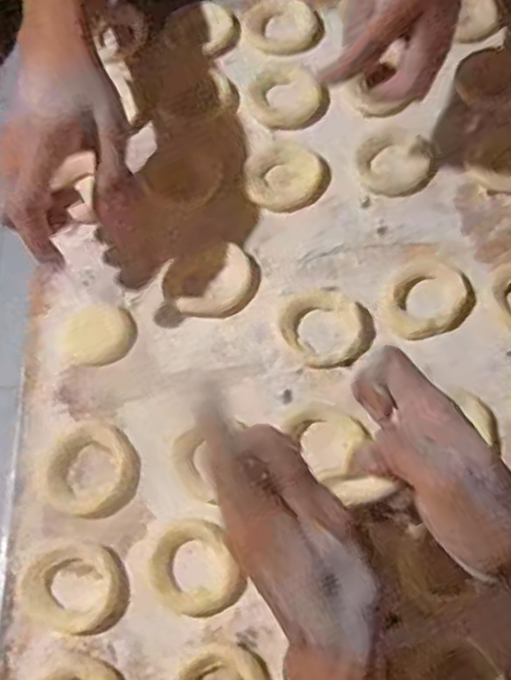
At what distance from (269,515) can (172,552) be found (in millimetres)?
155

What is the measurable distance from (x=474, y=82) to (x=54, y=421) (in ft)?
1.423

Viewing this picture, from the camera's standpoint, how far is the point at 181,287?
1.699 feet

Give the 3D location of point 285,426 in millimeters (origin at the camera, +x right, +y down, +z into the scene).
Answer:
(21, 60, 468)

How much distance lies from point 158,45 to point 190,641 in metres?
0.491

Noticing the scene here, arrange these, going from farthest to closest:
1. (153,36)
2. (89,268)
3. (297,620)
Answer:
(153,36), (89,268), (297,620)

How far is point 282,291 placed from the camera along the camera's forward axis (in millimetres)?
517

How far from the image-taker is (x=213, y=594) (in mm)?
439

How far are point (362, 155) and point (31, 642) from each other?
422mm

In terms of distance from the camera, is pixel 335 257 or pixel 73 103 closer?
pixel 73 103

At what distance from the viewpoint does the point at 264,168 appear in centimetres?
54.8

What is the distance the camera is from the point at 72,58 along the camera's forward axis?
44.1cm

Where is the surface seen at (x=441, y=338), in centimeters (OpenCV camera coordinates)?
(13.4, -0.1, 47.7)

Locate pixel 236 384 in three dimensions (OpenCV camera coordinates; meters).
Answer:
(-0.013, 0.031, 0.490)

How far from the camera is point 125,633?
1.446 feet

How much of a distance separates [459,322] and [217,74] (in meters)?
0.304

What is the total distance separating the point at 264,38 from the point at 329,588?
47.4 centimetres

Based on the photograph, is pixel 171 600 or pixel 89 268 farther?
pixel 89 268

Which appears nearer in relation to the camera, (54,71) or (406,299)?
(54,71)

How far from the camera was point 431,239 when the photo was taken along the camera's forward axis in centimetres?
51.7

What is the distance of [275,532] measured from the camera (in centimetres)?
32.3

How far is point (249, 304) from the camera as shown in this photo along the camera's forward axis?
515 mm

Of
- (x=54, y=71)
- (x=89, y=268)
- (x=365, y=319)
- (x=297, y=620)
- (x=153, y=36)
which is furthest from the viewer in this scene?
(x=153, y=36)
